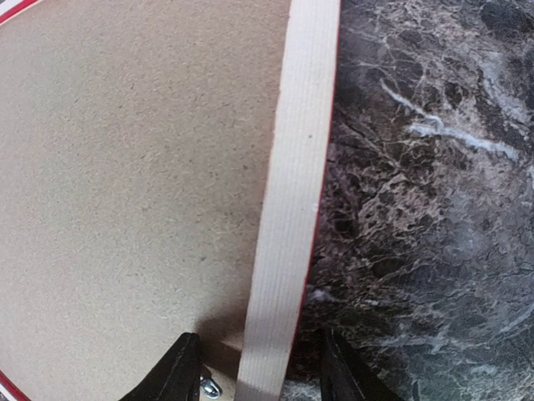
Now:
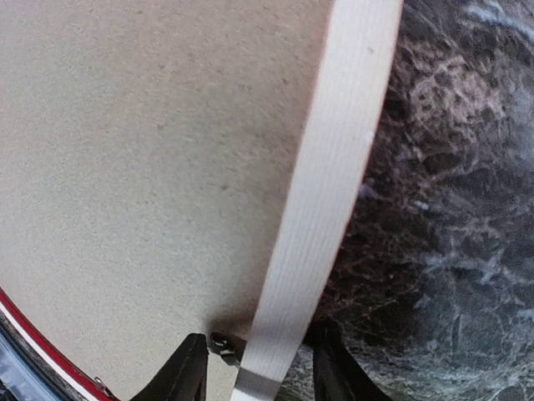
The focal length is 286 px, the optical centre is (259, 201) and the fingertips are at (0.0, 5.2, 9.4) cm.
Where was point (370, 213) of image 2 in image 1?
[328, 312]
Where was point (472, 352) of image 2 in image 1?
out of view
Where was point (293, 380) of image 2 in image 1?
out of view
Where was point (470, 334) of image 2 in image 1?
[429, 393]
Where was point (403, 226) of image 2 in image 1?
[357, 320]
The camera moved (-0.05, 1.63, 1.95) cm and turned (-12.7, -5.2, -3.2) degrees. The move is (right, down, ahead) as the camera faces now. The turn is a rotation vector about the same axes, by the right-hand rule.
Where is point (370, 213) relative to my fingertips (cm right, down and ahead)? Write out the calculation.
Same point in image 1: (328, 312)
Lens distortion: too large to triangulate
Estimated depth ≈ 8.0 cm
Right of the camera ≈ 3.3 cm
Down from the camera ≈ 0.4 cm
From the fingertips = (right, down, depth) − fingertips = (3.3, 0.4, 8.0) − (0.0, 5.2, 9.4) = (3.3, -4.8, -1.4) cm
If I closed now, would that point be between the fingertips? no
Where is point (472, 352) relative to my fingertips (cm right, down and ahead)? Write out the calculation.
Same point in image 1: out of view, so can't triangulate
Estimated depth ≈ 7.6 cm
Right of the camera ≈ 8.0 cm
Down from the camera ≈ 5.7 cm
From the fingertips = (right, down, depth) − fingertips = (8.0, 5.7, 7.6) − (0.0, 5.2, 9.4) = (8.0, 0.5, -1.8) cm
If I closed now, would that point be between the fingertips? no
